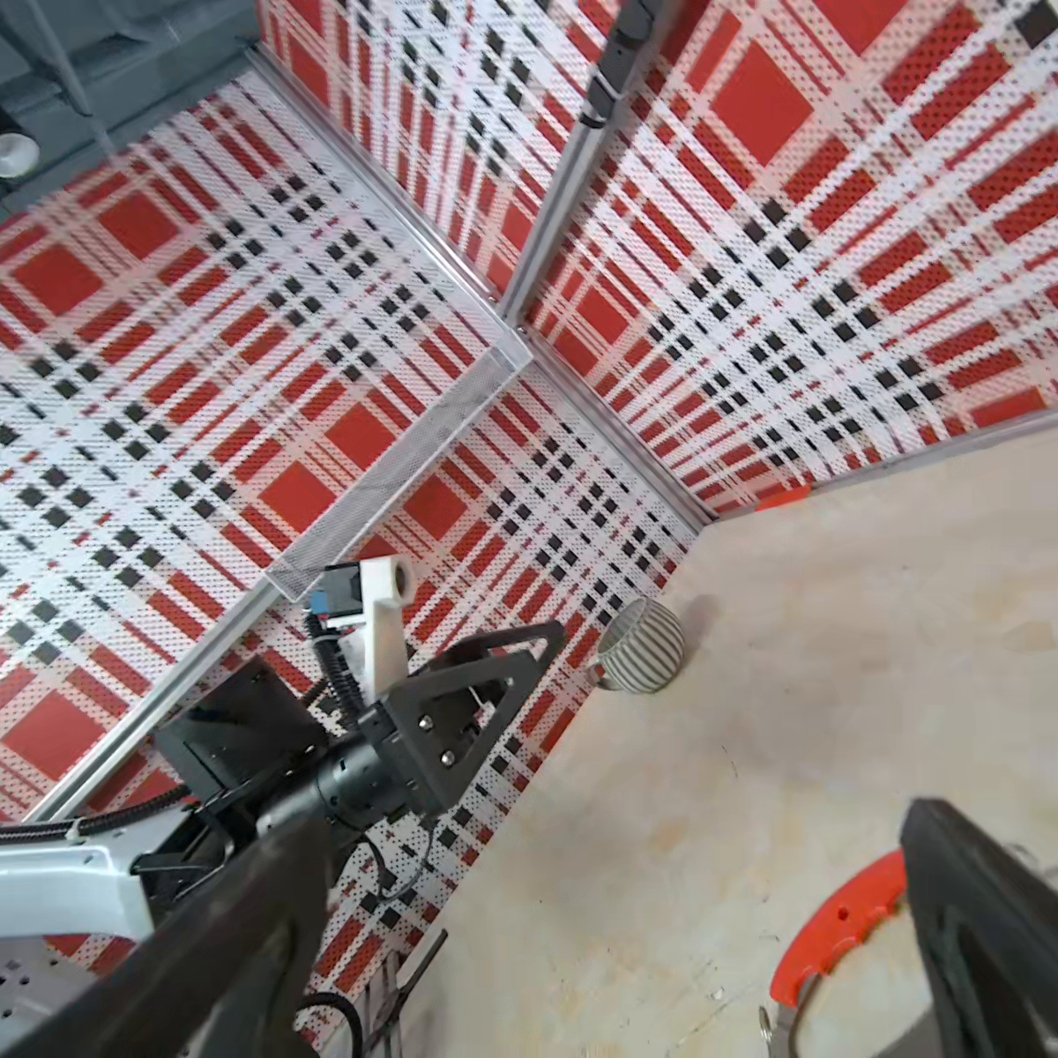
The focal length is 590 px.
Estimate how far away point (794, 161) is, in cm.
51.9
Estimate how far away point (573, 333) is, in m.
0.90
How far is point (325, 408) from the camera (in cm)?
84.6
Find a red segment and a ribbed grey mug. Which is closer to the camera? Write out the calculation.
Red segment: pixel (762, 104), depth ≈ 49.6 cm
Ribbed grey mug: pixel (638, 651), depth ≈ 66.9 cm
Comparison: 49.6 < 66.9
Answer: red segment
